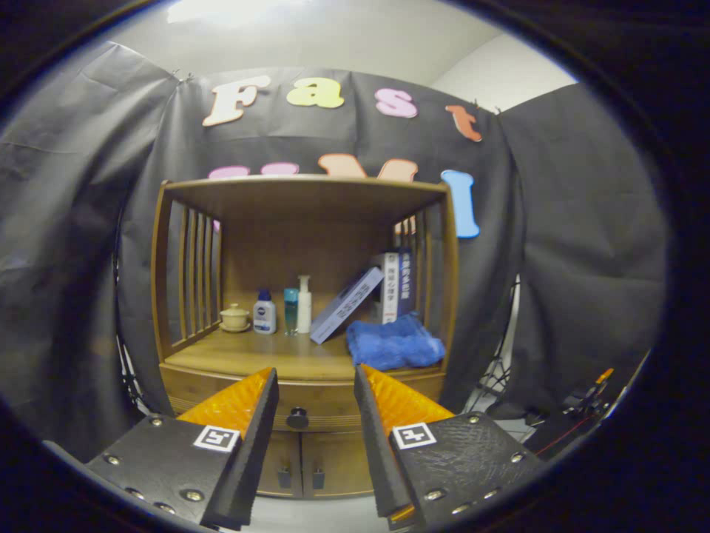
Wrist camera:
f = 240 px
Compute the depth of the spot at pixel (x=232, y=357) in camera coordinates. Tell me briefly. About 42.7 centimeters from the camera.
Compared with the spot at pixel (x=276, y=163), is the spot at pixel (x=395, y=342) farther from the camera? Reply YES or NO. NO
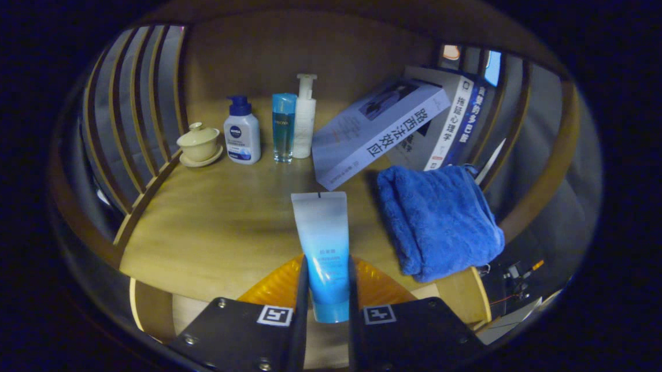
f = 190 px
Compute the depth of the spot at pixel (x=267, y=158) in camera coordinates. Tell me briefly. About 35.2 centimeters from the camera.
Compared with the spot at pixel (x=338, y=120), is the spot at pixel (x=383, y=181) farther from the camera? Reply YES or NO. NO
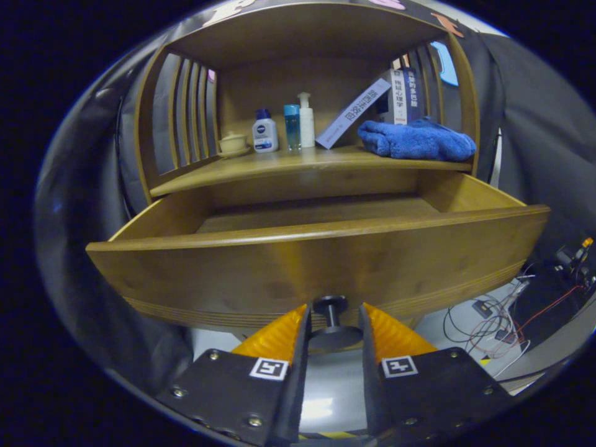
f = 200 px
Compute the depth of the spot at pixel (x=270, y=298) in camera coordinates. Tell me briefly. About 15.1 centimeters from the camera.
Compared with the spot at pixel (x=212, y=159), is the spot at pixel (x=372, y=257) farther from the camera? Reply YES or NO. NO
